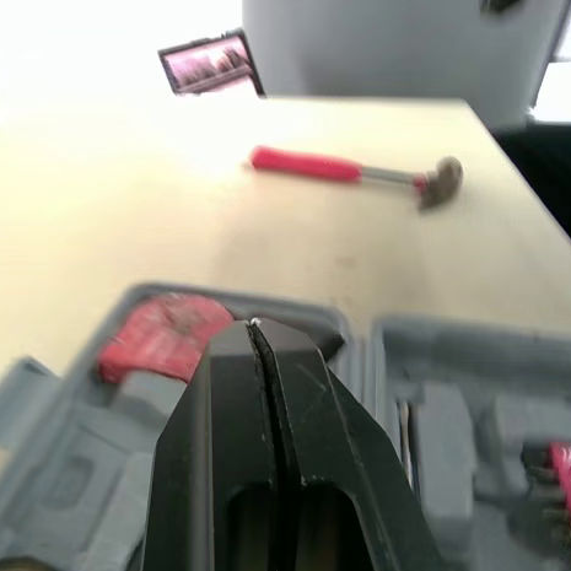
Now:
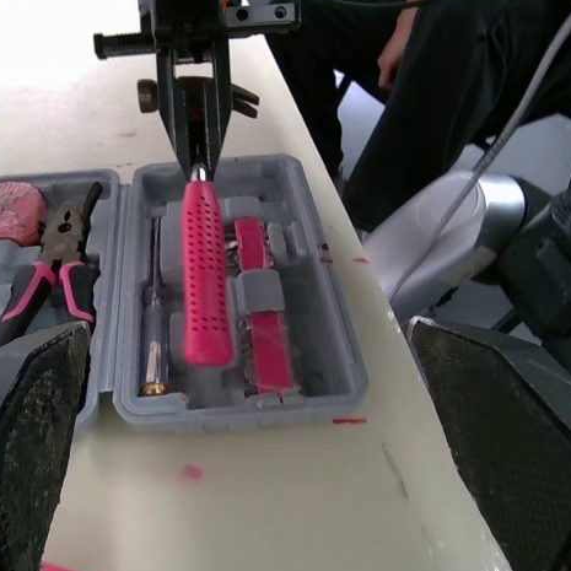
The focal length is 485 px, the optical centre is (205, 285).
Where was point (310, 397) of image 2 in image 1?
out of view
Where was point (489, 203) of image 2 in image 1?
out of view
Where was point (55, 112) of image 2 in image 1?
[255, 217]
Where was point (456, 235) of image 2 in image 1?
out of view
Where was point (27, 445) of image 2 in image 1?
on the gripper
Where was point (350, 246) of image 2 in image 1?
out of view
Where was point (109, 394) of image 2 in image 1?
out of view
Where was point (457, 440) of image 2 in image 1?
on the gripper
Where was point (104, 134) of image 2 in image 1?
[315, 255]
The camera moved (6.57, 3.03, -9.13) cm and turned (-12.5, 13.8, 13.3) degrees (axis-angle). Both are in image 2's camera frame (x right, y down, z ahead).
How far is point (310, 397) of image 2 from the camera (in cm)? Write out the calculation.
In image 1: out of view, so can't triangulate
Depth by eye ≈ 21.4 cm
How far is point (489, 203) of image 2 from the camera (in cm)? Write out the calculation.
In image 1: out of view, so can't triangulate
Depth by eye ≈ 35.2 cm
